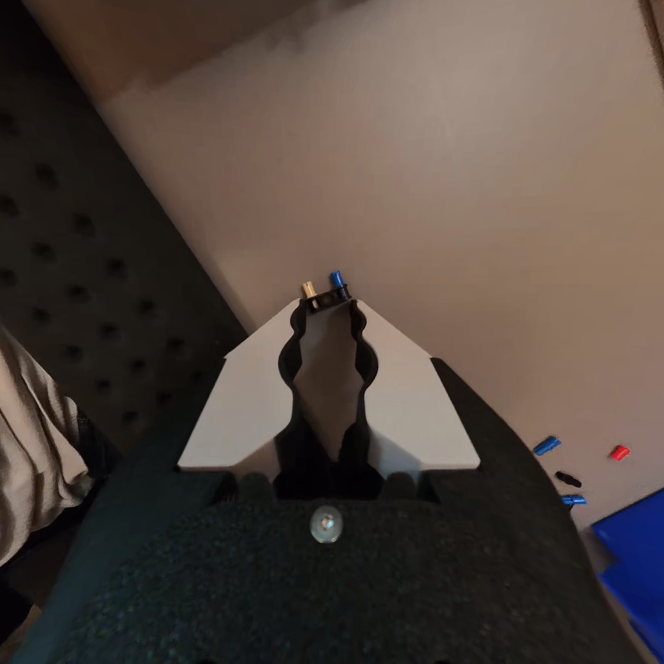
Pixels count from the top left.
Need to know the nearer one: point (x=143, y=81) or point (x=572, y=424).

Point (x=143, y=81).

Of point (x=7, y=556) and point (x=212, y=97), is the latter farther from the camera?

nope

please estimate depth for point (x=237, y=425)
Give it in m.

0.072 metres.

Point (x=2, y=169) is how far from the camera, in m?

Roughly 0.115 metres.

How far off is point (x=250, y=438) from whoever took this picture, in m?

It's 0.069 metres away.

